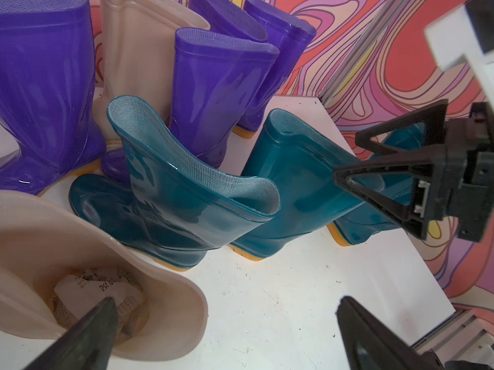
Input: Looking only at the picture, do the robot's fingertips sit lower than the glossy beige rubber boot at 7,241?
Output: Yes.
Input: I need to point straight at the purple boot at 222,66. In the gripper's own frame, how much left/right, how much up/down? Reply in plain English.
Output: The in-plane displacement from the gripper axis to the purple boot at 222,66 amounts to 0.6 centimetres left and 7.7 centimetres up.
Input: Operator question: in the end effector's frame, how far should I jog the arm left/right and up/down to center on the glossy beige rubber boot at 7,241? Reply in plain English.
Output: To center the glossy beige rubber boot at 7,241 on the tool axis, the gripper moves 15.8 centimetres left and 2.3 centimetres down.
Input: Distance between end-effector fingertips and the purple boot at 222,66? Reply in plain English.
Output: The distance separating the purple boot at 222,66 from the fingertips is 29.7 centimetres.
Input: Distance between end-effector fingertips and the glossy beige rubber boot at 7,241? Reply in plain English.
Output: The distance separating the glossy beige rubber boot at 7,241 from the fingertips is 17.3 centimetres.
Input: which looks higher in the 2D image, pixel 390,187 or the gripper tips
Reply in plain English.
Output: In the 2D image, pixel 390,187 appears higher than the gripper tips.
